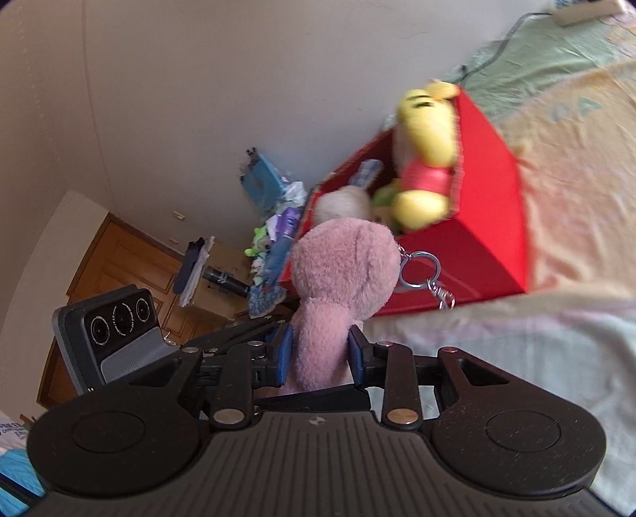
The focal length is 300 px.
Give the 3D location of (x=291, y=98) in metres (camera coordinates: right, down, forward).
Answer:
(-0.081, -0.475, 0.781)

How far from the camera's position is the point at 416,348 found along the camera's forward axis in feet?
1.008

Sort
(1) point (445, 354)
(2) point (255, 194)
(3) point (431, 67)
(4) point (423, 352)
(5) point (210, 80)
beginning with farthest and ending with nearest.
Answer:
1. (2) point (255, 194)
2. (5) point (210, 80)
3. (3) point (431, 67)
4. (4) point (423, 352)
5. (1) point (445, 354)

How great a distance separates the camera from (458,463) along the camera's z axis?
41 mm

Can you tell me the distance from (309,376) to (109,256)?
8.857 feet

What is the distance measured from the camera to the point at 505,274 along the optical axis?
0.650 feet

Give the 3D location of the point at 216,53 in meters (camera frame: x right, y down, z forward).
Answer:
(-0.300, -0.602, 0.676)

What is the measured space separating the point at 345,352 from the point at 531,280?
0.206 m

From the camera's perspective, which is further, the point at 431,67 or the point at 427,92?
the point at 431,67

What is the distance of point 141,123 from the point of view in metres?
1.023

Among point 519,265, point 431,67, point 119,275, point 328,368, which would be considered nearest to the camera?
point 328,368

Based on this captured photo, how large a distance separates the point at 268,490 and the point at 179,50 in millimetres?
1028

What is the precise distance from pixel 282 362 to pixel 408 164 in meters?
0.212

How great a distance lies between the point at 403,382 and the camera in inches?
2.75

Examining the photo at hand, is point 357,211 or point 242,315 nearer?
point 357,211

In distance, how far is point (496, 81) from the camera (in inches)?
14.87

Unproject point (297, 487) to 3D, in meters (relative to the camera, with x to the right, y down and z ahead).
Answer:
(-0.004, 0.038, 0.039)

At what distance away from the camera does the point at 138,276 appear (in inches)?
87.02

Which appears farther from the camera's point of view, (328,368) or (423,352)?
(423,352)

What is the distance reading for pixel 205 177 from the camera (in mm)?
1270

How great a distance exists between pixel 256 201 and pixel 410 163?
0.983 m

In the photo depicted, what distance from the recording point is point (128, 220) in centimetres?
212.2

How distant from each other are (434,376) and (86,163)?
2228mm
